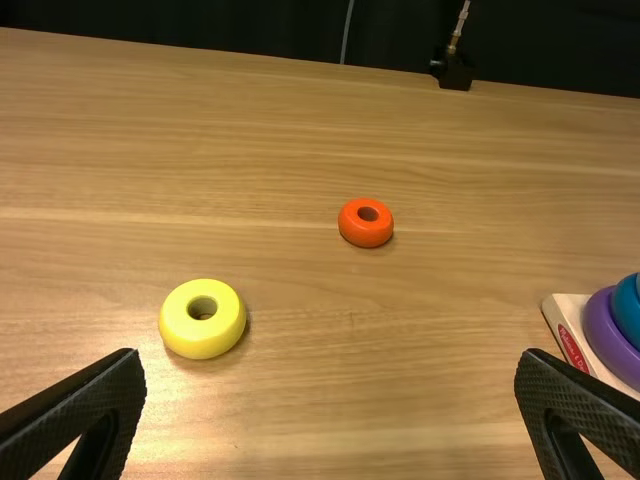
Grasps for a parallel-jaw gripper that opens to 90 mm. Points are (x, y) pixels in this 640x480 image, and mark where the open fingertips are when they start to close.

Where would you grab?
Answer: [[140, 337], [263, 315]]

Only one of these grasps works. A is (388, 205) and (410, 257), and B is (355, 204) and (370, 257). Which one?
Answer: B

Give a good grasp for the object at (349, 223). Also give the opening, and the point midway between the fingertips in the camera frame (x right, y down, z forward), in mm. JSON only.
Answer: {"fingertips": [[325, 218], [403, 240]], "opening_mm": 64, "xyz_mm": [32, -7, 311]}

